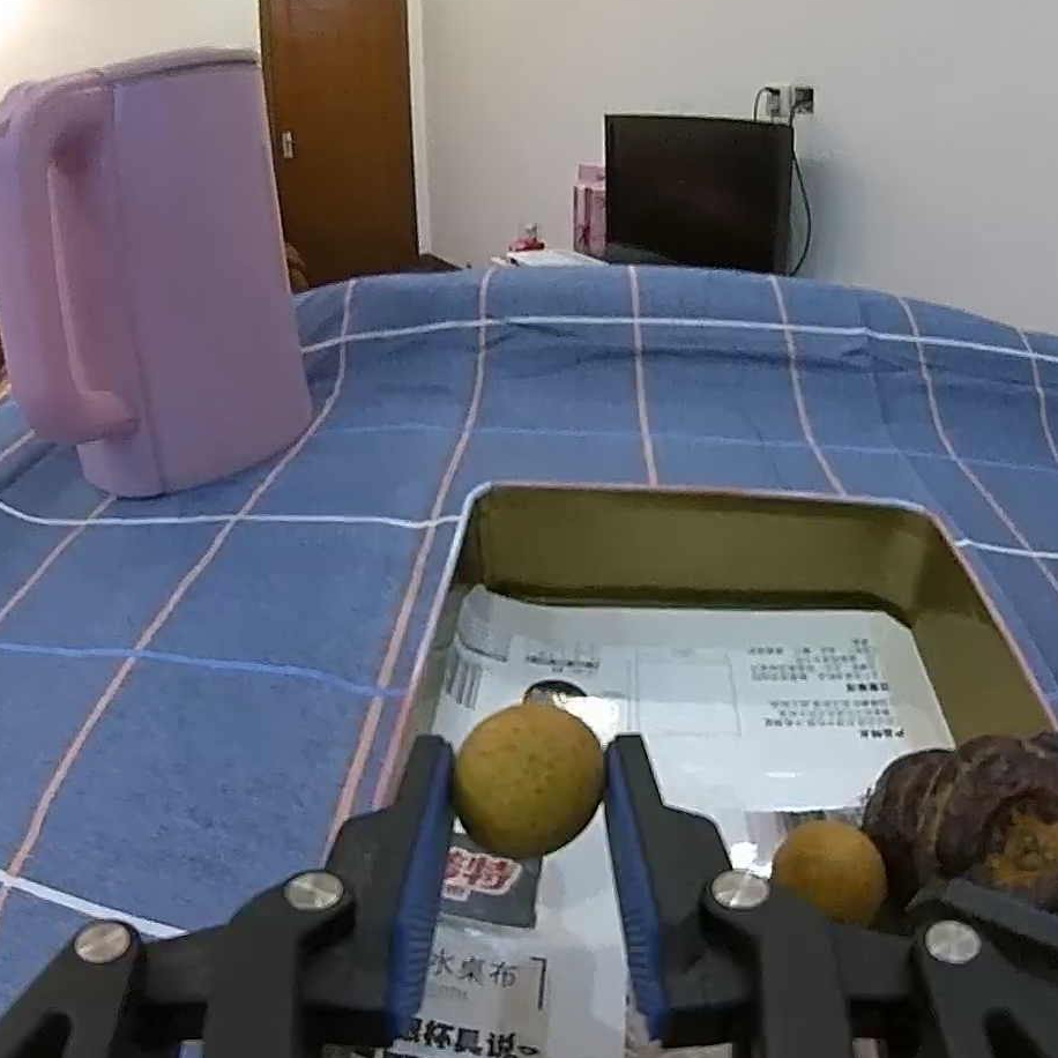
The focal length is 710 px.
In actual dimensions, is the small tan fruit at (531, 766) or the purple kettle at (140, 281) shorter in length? small tan fruit
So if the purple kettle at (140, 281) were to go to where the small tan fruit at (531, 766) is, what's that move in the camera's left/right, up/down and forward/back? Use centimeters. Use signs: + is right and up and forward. [+17.3, -16.1, -15.3]
